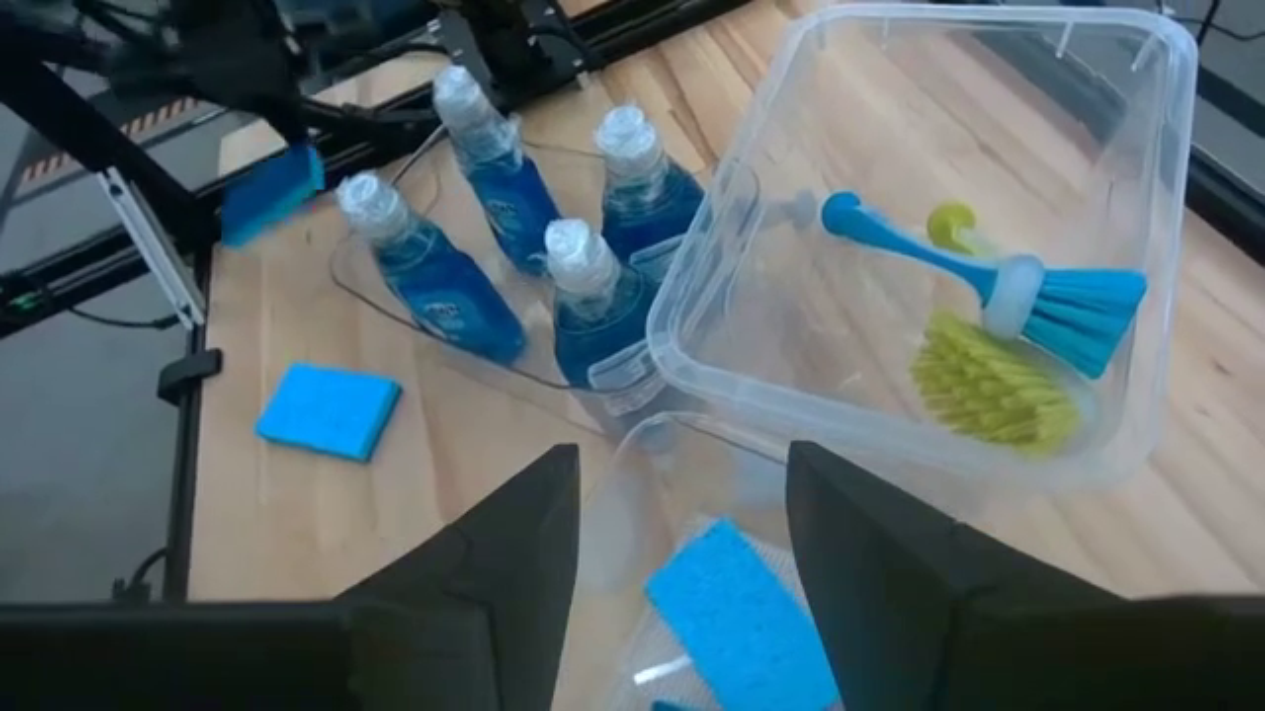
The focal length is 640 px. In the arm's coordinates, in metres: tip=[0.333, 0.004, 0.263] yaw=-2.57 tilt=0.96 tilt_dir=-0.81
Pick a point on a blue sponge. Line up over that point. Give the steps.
Blue sponge: at (744, 631)
Going straight down, the gripper lands at: (785, 667)
Error right in the image: about -0.019 m
Error up in the image: about 0.018 m
Image right, in the arm's axes = (cos(yaw), sin(yaw)) = (cos(-2.57), sin(-2.57)) = (-0.841, -0.541)
Image up, in the arm's axes = (-sin(yaw), cos(yaw)) = (0.541, -0.841)
Move = error right * image right + error up * image up = -0.019 * (-0.841, -0.541) + 0.018 * (0.541, -0.841) = (0.026, -0.005) m
New position = tip + move = (0.333, 0.004) + (0.026, -0.005) = (0.359, -0.001) m
Distance to move = sqrt(0.026^2 + (-0.005)^2) = 0.026 m
Lined up before the move (within 0.02 m)? 0.026 >= 0.02, so no
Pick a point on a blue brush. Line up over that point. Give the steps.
Blue brush: at (1070, 307)
Going straight down, the gripper lands at: (785, 667)
Error right in the image: about 0.120 m
Error up in the image: about 0.094 m
Image right, in the arm's axes = (cos(yaw), sin(yaw)) = (cos(-2.57), sin(-2.57)) = (-0.841, -0.541)
Image up, in the arm's axes = (-sin(yaw), cos(yaw)) = (0.541, -0.841)
Move = error right * image right + error up * image up = 0.120 * (-0.841, -0.541) + 0.094 * (0.541, -0.841) = (-0.050, -0.144) m
New position = tip + move = (0.333, 0.004) + (-0.050, -0.144) = (0.283, -0.140) m
Distance to move = sqrt((-0.050)^2 + (-0.144)^2) = 0.152 m
Lined up before the move (within 0.02 m)? 0.152 >= 0.02, so no
